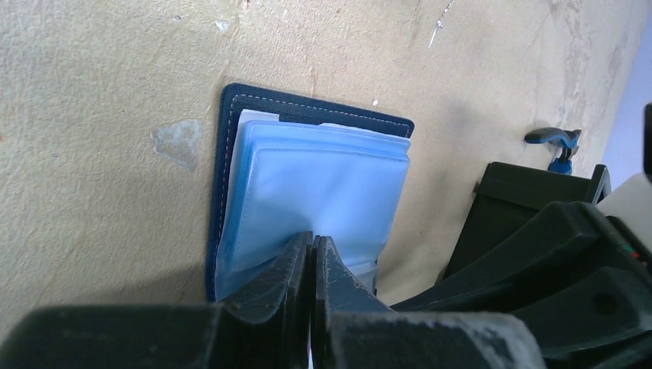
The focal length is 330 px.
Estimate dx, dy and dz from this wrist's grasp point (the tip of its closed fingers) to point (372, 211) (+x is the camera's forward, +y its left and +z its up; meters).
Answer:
(0.026, -0.029, 0.011)

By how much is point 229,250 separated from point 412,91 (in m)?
0.13

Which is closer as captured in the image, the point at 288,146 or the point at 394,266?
the point at 288,146

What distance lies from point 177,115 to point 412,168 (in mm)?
143

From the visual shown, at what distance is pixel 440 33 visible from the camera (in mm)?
194

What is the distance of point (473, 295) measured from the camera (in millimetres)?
154

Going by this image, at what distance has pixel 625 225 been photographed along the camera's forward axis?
139 mm

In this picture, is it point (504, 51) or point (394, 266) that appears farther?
point (504, 51)

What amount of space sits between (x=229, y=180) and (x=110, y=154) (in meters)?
0.04

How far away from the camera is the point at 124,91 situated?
0.10 meters

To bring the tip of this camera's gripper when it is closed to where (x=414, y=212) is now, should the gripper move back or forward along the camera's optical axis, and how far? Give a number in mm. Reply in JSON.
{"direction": "forward", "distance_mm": 73}

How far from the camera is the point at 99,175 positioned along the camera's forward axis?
0.10 meters

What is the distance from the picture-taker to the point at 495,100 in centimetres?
26.2

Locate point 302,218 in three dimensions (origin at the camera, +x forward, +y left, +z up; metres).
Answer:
(0.146, 0.012, -0.014)

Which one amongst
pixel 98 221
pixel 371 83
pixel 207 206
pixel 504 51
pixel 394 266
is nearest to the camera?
pixel 98 221

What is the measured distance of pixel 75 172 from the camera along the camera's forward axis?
0.310 ft

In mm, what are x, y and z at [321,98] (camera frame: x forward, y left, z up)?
(147, 4, 38)

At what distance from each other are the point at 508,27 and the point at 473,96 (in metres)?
0.07

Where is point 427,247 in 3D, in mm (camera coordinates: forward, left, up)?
(246, -72, -46)

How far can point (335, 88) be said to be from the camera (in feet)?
0.49

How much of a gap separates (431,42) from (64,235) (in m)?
0.19

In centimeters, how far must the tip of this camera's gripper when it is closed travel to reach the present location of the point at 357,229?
3.2

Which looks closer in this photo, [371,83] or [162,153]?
[162,153]

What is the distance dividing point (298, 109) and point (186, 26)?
50mm

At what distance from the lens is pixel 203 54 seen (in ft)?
0.36

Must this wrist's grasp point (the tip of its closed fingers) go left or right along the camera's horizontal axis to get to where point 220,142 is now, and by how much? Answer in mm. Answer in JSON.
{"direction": "left", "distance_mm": 32}

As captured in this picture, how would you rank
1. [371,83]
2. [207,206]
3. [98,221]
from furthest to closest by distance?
[371,83] → [207,206] → [98,221]
